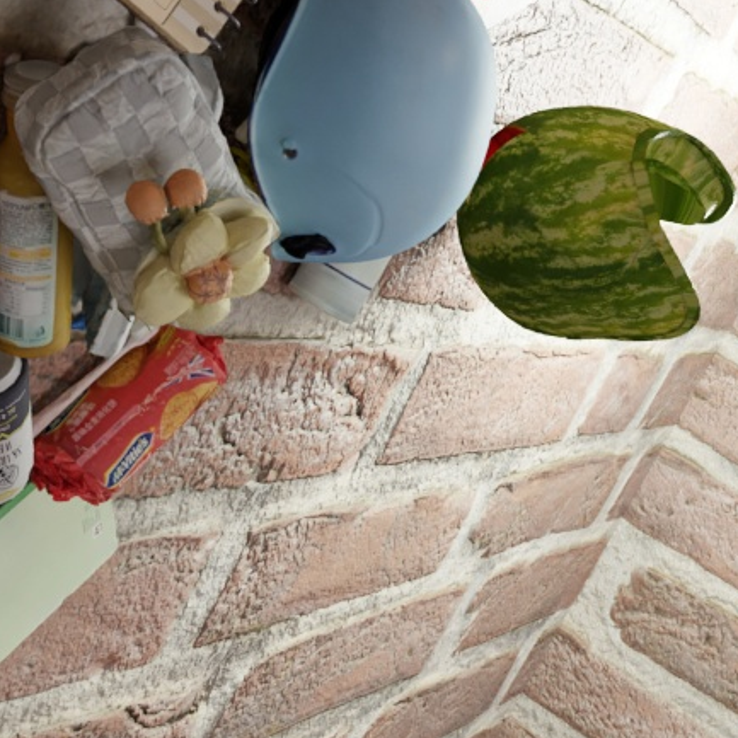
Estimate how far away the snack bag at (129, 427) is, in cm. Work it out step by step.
Edge pixels: (217, 336), (54, 499)
True size ≈ 17.3 cm
Size in the image = √((217 - 54)² + (499 - 336)²) = 231 px
Focal length ≈ 1560 px
Depth = focal length · true size / size in the image = 1560 · 17.3 / 231 = 116.8 cm
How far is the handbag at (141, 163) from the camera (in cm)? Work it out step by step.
Edge pixels: (90, 44), (211, 335)
True size ≈ 18.2 cm
Size in the image = √((211 - 90)² + (335 - 44)²) = 315 px
Depth = focal length · true size / size in the image = 1560 · 18.2 / 315 = 90.1 cm
